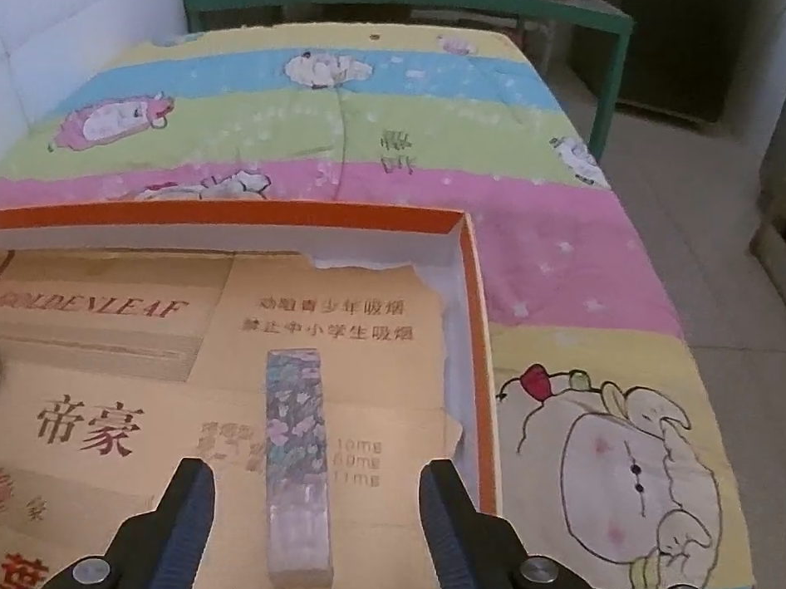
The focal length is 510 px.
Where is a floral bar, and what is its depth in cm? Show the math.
Position in the image: (298, 458)
Edge pixels: (265, 469), (328, 467)
Size in the image = √((328 - 265)² + (469 - 467)²) = 63 px
True size ≈ 2.0 cm
Distance from the camera = focal length · true size / size in the image = 510 · 2.0 / 63 = 16.2 cm
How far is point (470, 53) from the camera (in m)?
0.47
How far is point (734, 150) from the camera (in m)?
1.43
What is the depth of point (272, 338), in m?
0.21
